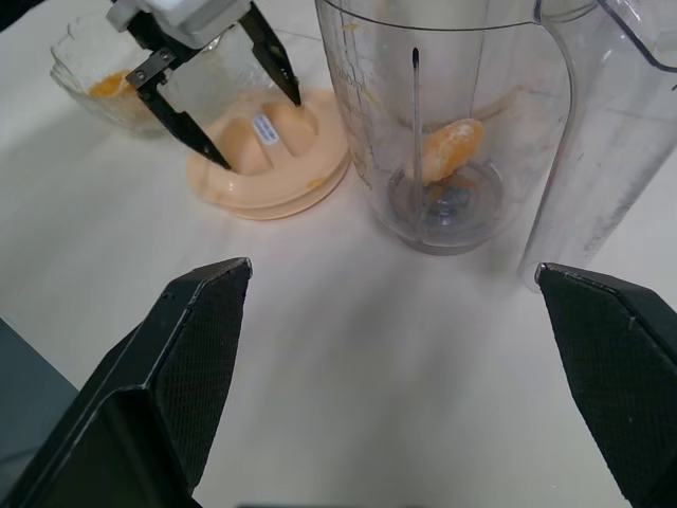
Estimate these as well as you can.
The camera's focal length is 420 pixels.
which nearer the surface at x=564, y=290 or the surface at x=84, y=150: surface at x=564, y=290
which nearer the surface at x=198, y=277 or the surface at x=207, y=176: surface at x=198, y=277
the surface at x=267, y=112 depth (from camera) (centimetres): 33.5
distant one of the surface at x=606, y=293, the surface at x=299, y=394: surface at x=299, y=394
